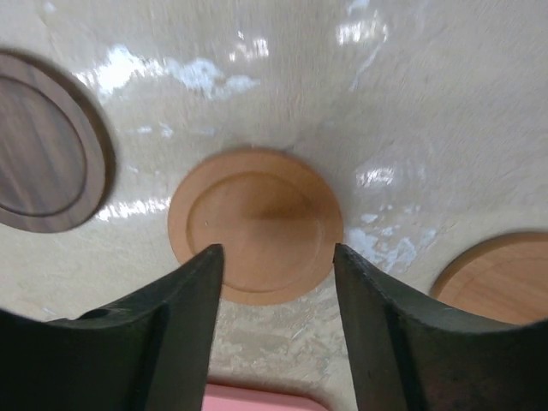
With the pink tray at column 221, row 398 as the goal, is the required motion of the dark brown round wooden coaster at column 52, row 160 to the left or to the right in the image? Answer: right
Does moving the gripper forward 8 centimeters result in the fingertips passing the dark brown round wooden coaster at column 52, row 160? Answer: Yes
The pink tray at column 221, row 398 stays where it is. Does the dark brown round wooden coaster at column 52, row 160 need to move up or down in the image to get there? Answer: down
